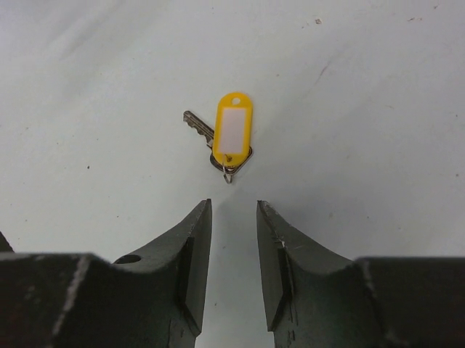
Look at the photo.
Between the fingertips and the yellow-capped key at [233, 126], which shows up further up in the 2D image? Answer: the yellow-capped key at [233, 126]
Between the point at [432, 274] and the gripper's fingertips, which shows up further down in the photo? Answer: the point at [432, 274]
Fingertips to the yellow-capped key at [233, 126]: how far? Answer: 2.2 in
